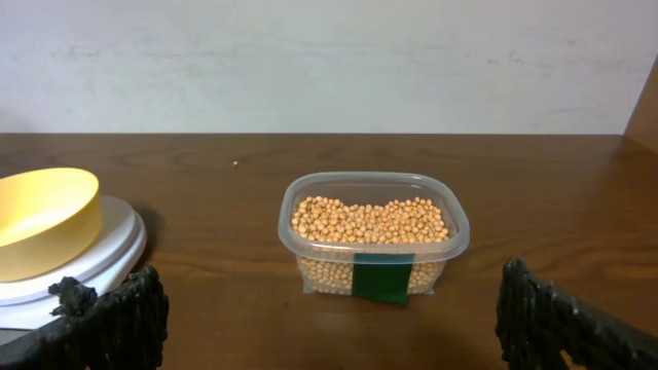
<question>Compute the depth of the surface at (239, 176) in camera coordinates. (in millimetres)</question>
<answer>483</answer>
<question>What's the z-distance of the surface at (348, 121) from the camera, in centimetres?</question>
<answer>61.8</answer>
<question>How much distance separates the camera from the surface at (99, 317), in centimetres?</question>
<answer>7.1</answer>
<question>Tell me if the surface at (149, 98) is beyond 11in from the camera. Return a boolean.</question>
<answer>true</answer>
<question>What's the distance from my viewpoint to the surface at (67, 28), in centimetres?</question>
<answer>52.4</answer>
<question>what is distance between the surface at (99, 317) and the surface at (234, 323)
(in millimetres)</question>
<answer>225</answer>
